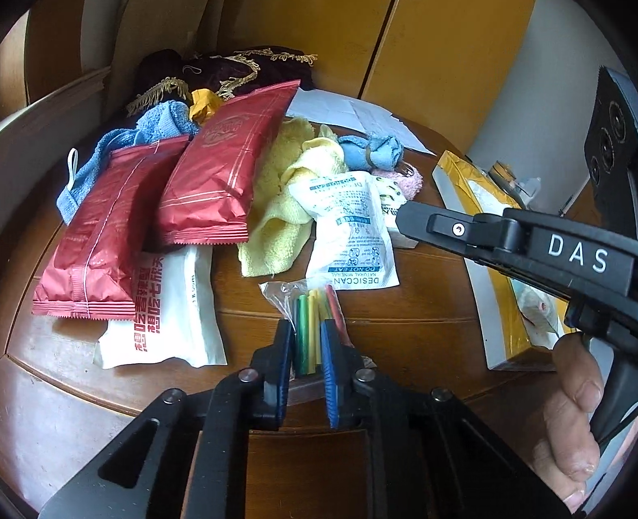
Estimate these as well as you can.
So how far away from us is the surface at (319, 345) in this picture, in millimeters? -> The camera is 114mm from the surface at (319, 345).
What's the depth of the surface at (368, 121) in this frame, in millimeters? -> Estimated at 440mm.
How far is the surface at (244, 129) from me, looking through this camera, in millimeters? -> The depth is 146mm.
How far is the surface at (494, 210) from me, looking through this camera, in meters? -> Depth: 0.345m.
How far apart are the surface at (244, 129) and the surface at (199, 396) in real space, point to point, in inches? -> That's roughly 6.1in.
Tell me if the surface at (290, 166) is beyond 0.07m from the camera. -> yes
